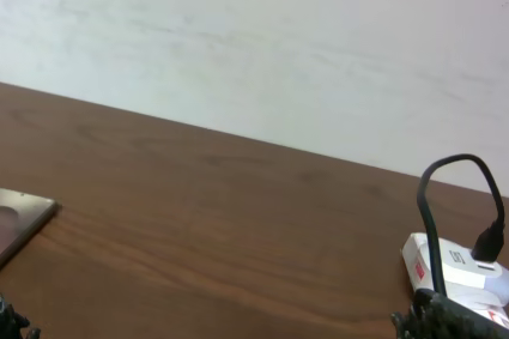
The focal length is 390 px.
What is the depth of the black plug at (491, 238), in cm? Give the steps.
Physical size ≈ 3.3 cm
Opposite edges: (481, 260), (499, 223)
Apparent size = sqrt((499 - 481)^2 + (260 - 223)^2) = 41 px
Depth = focal length * physical size / apparent size = 390 * 3.3 / 41 = 31.4 cm
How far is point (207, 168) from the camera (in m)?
0.500
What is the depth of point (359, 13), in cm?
49.1
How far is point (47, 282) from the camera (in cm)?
31.0
